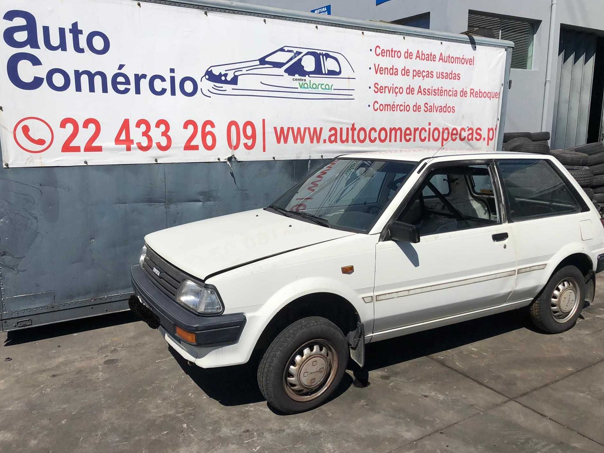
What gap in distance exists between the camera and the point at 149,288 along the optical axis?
12.3ft

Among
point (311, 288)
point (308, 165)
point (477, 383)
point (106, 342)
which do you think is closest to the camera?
point (311, 288)

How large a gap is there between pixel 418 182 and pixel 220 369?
2.22 meters

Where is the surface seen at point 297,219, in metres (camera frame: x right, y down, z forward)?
(-0.03, -0.05, 4.09)

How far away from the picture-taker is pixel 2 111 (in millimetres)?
4143

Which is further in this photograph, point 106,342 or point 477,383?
point 106,342

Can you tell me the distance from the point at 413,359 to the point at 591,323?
7.12 feet

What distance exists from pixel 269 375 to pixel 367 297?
34.1 inches

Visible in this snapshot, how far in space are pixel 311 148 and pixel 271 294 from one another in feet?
9.02

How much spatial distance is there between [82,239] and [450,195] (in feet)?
10.6

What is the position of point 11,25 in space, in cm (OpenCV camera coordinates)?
(-231, -159, 406)

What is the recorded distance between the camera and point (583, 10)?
11857mm

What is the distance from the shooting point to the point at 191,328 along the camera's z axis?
310 centimetres

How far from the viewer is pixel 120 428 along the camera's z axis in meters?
3.40

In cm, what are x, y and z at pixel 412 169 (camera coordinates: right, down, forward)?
(87, -45, 400)

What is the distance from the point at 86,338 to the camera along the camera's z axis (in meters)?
4.89

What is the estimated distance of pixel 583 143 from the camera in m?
13.4

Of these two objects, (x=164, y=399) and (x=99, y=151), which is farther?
(x=99, y=151)

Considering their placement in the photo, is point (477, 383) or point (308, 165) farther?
point (308, 165)

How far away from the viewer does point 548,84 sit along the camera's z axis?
11.3 metres

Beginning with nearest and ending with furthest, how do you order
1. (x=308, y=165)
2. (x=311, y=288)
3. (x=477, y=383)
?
(x=311, y=288)
(x=477, y=383)
(x=308, y=165)

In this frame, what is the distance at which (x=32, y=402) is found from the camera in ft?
12.3

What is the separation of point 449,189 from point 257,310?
6.58 ft
